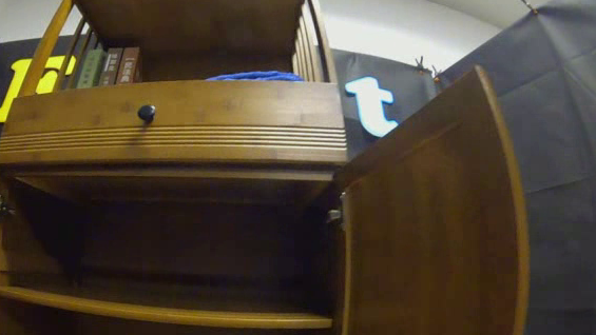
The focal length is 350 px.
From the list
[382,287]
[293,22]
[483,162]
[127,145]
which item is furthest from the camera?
[293,22]

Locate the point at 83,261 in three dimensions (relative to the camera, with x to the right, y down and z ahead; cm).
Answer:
(-53.0, 26.5, 68.9)

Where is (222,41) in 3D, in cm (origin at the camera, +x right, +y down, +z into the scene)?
(-20.7, -43.9, 94.4)

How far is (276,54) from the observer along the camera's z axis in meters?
1.02

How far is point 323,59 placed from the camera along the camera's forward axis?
59.9cm

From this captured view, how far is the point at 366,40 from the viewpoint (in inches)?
72.13

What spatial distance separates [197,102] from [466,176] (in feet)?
1.29

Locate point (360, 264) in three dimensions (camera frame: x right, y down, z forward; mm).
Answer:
(83, 135, 406)

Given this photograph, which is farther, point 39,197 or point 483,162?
point 39,197

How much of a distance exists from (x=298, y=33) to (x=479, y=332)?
0.94 meters

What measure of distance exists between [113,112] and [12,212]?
28.2 cm

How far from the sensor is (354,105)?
1.28 meters

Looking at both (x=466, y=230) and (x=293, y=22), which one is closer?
(x=466, y=230)

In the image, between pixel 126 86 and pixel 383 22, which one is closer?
pixel 126 86

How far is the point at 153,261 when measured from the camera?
738mm

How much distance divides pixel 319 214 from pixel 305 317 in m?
0.23

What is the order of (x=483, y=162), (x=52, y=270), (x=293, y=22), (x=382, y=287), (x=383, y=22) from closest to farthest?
(x=483, y=162)
(x=382, y=287)
(x=52, y=270)
(x=293, y=22)
(x=383, y=22)

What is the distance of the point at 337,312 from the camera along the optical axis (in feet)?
1.43

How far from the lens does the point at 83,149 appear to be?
1.394ft

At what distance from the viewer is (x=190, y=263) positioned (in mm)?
757

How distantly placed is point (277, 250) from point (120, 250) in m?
0.40

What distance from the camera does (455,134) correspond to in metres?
0.25

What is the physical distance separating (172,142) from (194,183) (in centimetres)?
9.6
